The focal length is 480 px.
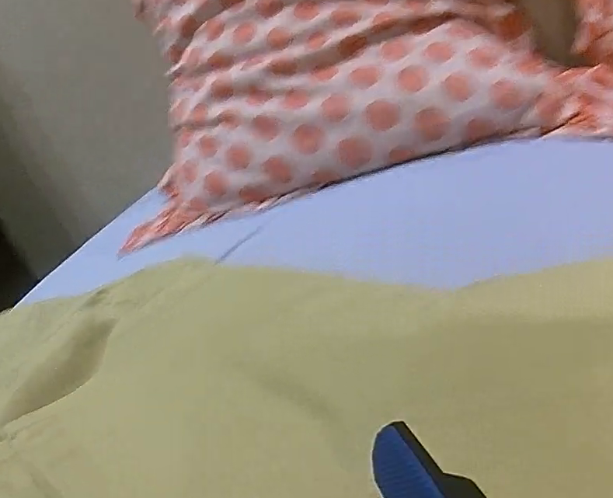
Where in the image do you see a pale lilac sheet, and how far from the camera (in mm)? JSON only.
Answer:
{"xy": [532, 210], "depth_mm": 266}

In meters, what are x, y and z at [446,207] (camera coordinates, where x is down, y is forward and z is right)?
(-0.028, 0.307, 0.093)

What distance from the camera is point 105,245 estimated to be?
567 millimetres

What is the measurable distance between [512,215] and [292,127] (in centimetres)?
21.4

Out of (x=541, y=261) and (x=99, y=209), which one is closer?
(x=541, y=261)

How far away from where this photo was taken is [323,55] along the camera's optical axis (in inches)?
16.18

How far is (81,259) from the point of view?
55.4 centimetres

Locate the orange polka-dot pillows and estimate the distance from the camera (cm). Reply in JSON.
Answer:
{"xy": [416, 23], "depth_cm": 39.4}

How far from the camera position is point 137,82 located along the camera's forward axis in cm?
68.5

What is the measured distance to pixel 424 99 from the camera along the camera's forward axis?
1.194ft

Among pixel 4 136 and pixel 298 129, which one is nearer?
pixel 298 129

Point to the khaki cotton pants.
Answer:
[299, 435]

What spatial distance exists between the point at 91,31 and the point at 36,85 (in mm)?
187

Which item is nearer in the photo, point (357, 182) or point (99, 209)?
point (357, 182)

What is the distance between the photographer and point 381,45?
39.9 cm

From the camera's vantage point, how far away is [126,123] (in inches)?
28.93

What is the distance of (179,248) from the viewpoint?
0.439 metres

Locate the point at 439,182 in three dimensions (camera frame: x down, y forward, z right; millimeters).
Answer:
(-49, 340, 99)

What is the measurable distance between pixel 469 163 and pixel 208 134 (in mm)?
252

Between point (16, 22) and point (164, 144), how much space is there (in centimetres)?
37.6
